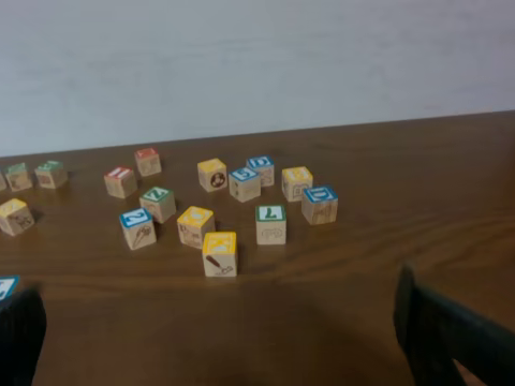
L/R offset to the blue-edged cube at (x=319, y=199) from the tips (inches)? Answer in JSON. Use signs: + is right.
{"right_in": 4.4}
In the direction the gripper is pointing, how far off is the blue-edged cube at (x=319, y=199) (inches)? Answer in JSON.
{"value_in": 10.5}
